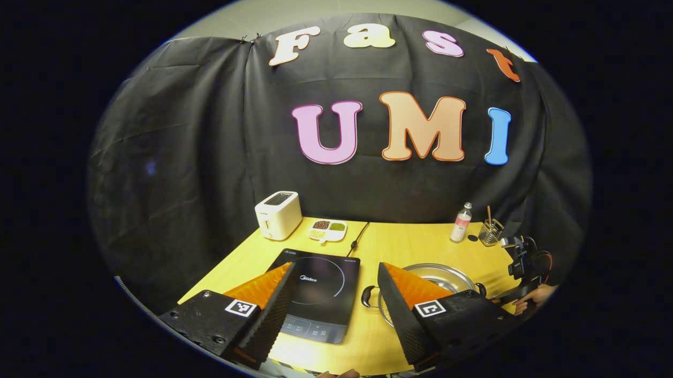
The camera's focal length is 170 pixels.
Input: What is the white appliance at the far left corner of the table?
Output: A toaster
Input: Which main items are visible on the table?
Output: Cooktop, pot, toaster, bottle, divided tray
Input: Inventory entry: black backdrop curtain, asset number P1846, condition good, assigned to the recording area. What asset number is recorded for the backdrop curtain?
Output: P1846
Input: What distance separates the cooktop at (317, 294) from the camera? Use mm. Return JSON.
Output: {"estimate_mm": 345}
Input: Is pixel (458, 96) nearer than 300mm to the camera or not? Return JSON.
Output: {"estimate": false}
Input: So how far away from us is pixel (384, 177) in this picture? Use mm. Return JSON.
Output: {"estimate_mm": 672}
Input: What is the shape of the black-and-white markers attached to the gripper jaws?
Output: Square
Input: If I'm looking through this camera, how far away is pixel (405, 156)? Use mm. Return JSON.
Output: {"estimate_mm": 607}
